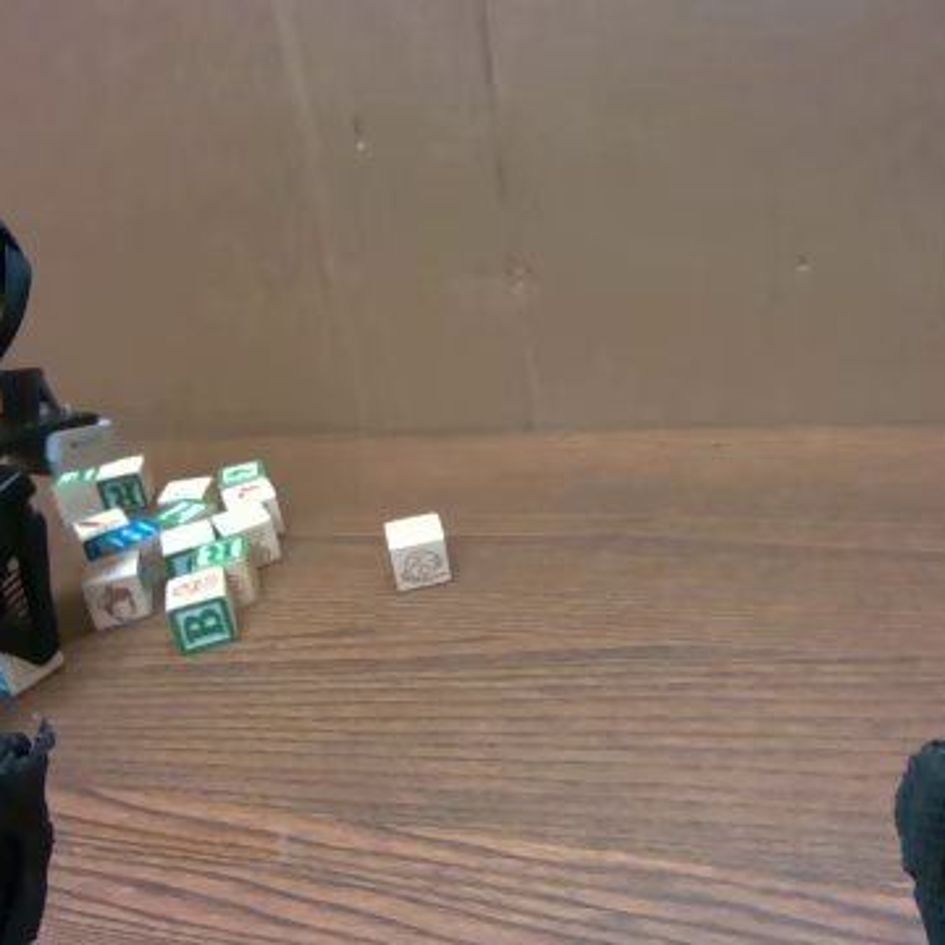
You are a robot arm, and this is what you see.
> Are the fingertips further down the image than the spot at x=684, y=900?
no
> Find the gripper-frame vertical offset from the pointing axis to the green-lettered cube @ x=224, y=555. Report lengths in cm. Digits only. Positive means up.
-17.0
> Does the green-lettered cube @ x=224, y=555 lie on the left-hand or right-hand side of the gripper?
left
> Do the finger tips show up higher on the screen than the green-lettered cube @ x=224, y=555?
no
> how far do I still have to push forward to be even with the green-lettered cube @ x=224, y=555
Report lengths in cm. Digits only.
33.9
